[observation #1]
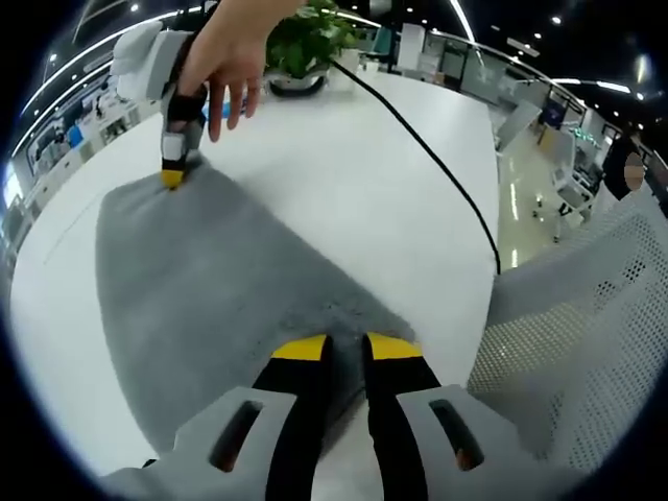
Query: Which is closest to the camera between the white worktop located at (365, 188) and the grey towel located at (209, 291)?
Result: grey towel
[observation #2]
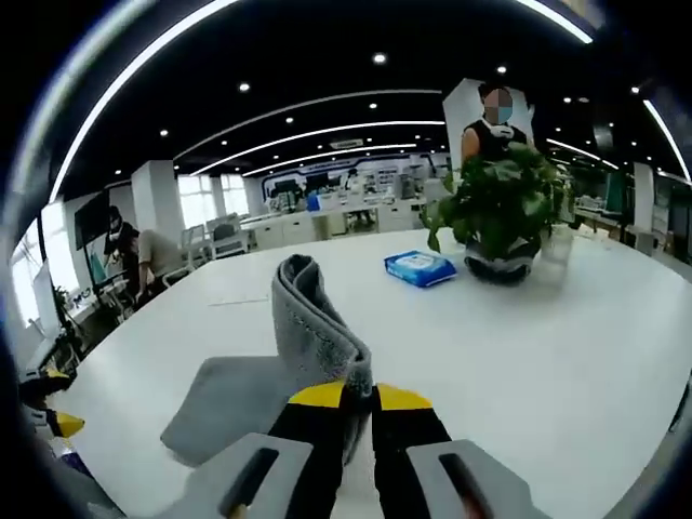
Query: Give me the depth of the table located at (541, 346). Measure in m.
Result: 0.245
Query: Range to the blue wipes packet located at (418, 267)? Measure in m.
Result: 0.513
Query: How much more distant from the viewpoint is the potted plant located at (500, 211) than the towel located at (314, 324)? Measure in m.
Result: 0.251
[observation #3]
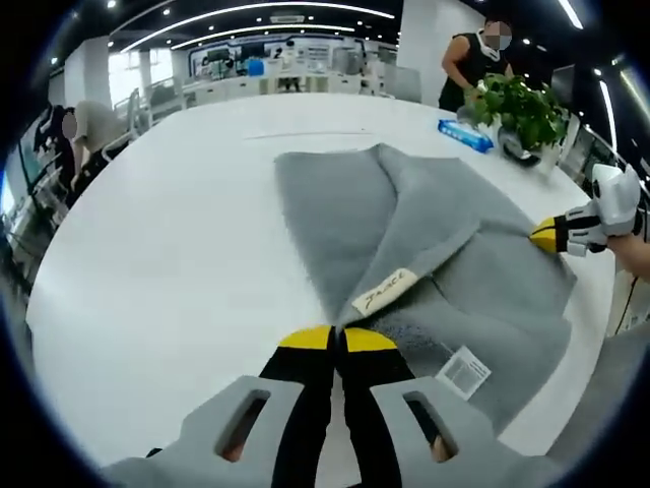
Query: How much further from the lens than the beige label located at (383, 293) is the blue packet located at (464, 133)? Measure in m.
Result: 0.343
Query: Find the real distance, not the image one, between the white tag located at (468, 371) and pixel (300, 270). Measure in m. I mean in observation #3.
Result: 0.141
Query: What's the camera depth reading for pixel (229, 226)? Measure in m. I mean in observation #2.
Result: 2.307
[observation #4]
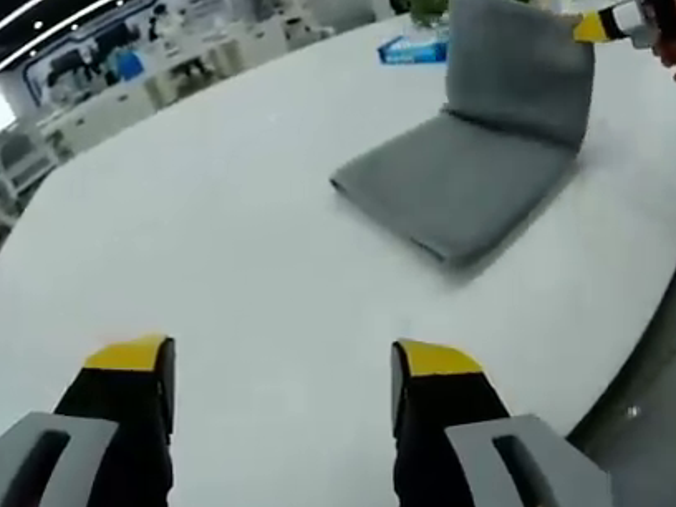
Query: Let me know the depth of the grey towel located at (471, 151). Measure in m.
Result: 0.340
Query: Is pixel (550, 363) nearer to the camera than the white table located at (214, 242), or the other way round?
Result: pixel (550, 363)
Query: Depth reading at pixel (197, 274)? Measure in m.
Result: 0.327
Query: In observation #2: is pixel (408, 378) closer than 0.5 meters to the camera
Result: yes
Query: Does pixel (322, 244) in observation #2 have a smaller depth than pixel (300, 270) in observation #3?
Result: no
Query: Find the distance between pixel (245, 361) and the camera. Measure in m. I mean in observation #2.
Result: 0.319
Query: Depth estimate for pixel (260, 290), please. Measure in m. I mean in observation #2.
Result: 0.616
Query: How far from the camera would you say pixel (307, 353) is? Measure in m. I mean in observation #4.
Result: 0.238
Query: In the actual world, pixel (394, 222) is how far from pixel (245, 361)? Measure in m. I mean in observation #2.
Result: 2.393
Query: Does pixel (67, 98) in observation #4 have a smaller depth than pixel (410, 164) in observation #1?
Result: no
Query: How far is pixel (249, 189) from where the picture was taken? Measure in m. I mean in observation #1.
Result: 0.219
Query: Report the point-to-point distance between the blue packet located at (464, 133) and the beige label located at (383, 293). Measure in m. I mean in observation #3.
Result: 0.576
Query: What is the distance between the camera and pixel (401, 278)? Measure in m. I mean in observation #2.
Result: 0.552
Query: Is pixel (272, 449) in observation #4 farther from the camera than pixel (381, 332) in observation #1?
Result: yes
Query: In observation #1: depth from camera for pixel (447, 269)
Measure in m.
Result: 0.167
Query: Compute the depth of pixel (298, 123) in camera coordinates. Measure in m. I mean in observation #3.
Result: 0.420
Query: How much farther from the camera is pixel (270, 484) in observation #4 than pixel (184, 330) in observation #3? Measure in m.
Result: 0.058
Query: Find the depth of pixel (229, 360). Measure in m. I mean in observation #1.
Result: 0.105
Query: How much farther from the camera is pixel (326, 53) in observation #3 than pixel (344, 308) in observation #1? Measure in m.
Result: 3.898
